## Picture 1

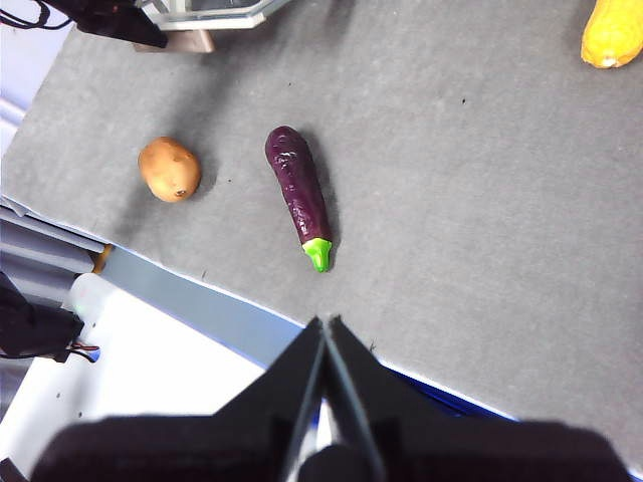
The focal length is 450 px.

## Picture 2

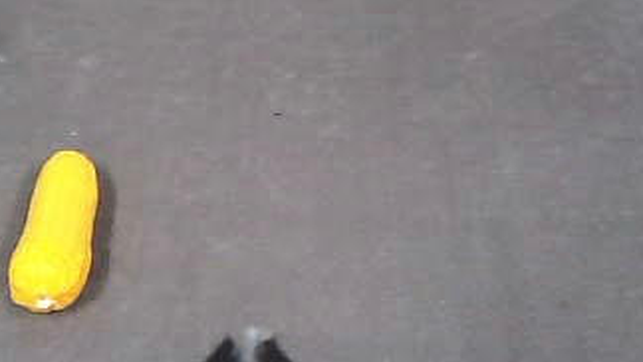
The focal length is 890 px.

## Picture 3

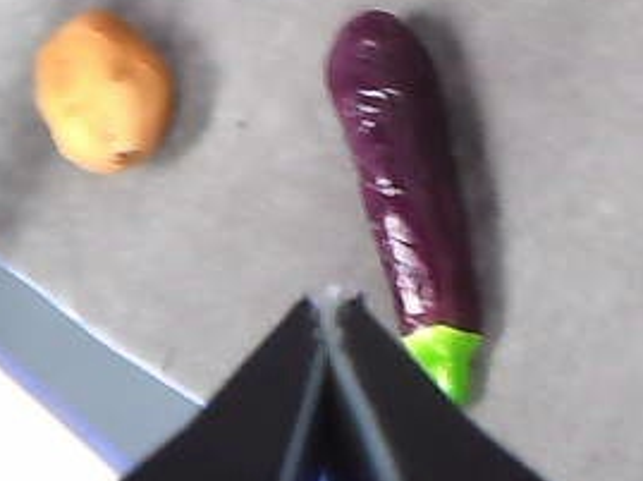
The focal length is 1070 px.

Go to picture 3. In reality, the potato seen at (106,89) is 64 millimeters wide.
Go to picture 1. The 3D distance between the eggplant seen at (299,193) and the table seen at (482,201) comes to 171 millimeters.
